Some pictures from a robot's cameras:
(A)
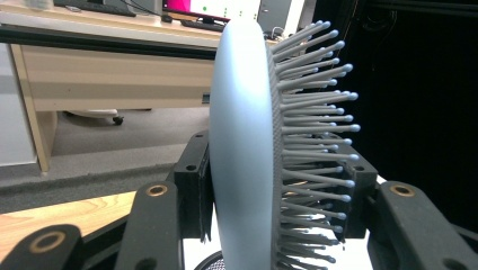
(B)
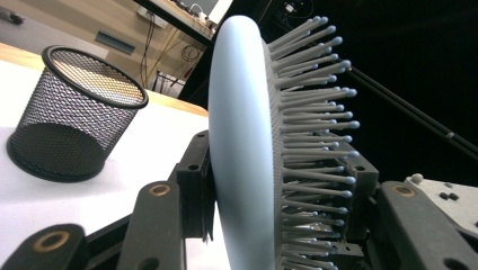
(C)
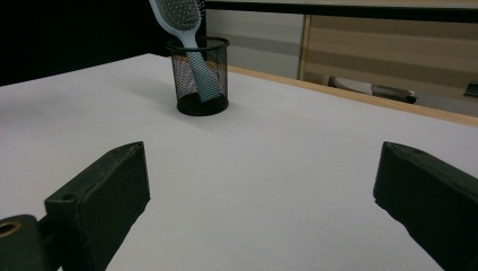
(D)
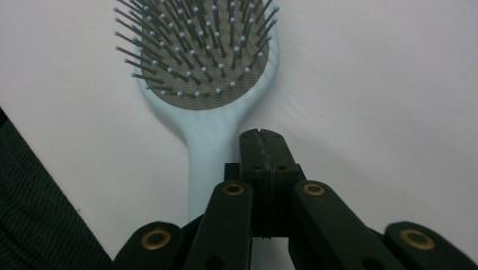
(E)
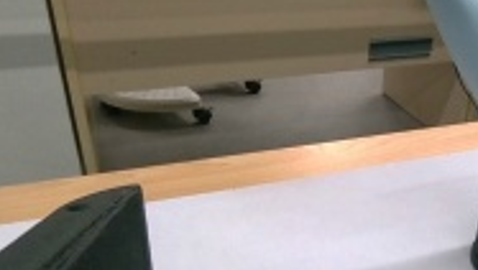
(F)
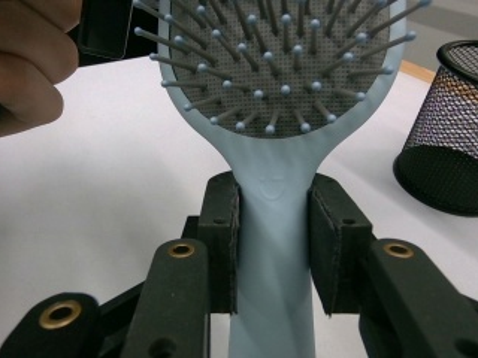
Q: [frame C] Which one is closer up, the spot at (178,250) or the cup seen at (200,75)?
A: The spot at (178,250).
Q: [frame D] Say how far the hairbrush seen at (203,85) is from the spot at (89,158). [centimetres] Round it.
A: About 8 cm.
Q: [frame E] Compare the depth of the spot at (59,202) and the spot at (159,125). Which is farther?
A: The spot at (159,125).
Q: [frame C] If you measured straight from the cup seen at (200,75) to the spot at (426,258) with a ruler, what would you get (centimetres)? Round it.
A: About 30 cm.
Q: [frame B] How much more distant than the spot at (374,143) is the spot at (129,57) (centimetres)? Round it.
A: About 37 cm.
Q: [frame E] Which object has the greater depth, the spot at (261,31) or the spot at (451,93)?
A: The spot at (451,93).
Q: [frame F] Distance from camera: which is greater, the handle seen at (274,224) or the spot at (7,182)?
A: The spot at (7,182).
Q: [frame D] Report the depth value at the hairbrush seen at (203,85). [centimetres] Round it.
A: About 10 cm.
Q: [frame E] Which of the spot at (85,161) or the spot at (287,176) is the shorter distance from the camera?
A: The spot at (287,176).
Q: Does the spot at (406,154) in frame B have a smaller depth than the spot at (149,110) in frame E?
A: Yes.
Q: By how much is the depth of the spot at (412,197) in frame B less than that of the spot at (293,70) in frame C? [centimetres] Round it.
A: 147 cm.
